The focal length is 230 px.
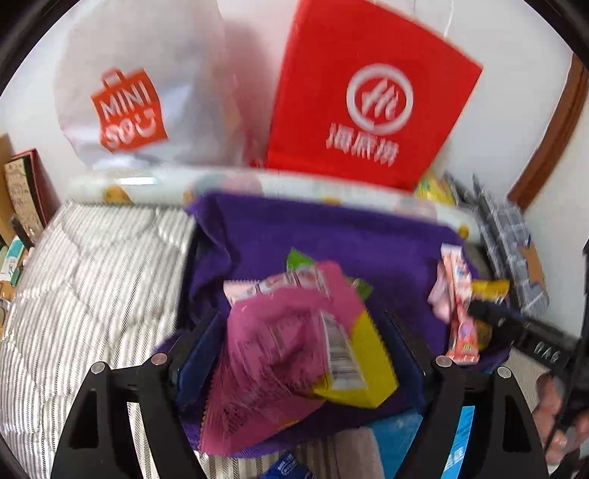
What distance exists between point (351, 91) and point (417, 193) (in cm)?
20.0

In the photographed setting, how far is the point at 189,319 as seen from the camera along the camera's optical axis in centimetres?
13.4

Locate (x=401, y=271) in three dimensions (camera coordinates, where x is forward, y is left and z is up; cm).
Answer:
(24.6, -12.3, -3.6)

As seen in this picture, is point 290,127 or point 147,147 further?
point 290,127

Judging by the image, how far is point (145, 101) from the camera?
16.8 cm

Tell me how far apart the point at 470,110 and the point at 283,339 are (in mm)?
509

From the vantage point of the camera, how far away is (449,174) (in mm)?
430

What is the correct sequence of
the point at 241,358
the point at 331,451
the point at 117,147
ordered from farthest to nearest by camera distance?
1. the point at 117,147
2. the point at 331,451
3. the point at 241,358

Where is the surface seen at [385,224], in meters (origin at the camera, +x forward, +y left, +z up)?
(0.272, -0.111, 0.020)

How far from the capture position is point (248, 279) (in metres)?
0.198

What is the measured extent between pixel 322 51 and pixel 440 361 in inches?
10.64

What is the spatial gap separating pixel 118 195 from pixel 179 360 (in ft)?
0.745

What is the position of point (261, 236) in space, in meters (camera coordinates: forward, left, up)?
(0.235, 0.033, 0.003)

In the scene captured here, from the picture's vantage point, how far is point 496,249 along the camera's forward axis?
292mm

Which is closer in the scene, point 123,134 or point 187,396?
point 187,396

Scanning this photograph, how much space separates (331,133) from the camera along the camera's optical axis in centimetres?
26.0

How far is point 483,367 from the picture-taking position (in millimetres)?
139

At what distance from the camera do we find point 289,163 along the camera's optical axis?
28.8 centimetres

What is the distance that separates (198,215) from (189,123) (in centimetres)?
10.1

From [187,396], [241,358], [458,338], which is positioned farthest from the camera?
[458,338]

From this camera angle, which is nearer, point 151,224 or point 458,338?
point 458,338

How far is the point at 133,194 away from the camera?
20.9 cm

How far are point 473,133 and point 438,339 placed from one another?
431 millimetres
